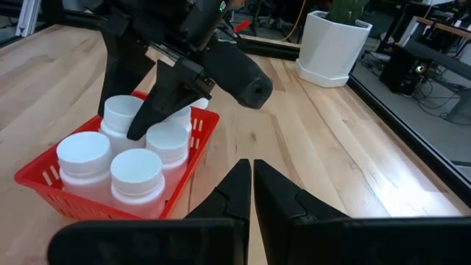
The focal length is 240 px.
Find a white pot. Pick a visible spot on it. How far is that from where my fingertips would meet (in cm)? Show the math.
Where the fingertips would meet: at (258, 171), depth ~ 10.9 cm
White pot: at (334, 40), depth ~ 49.3 cm
Forward = object depth - fingertip depth = 49.3 - 10.9 = 38.4 cm
Right of the fingertips ~ 19.5 cm
Down from the fingertips ~ -20.5 cm
Straight-line distance = sqrt(forward**2 + right**2 + down**2) = sqrt(38.4**2 + 19.5**2 + (-20.5)**2) = 47.7 cm
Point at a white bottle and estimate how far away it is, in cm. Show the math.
Pixel: (137, 182)
Edge pixels: (112, 183), (165, 183)
Size in pixels = 165 - 112 = 53 px
True size ~ 3.7 cm
Depth = focal length * true size / size in pixels = 240 * 3.7 / 53 = 16.8 cm
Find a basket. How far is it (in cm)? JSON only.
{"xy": [38, 176], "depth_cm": 17.9}
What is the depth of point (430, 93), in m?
3.039
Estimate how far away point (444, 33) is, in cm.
305.6
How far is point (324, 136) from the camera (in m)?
0.390
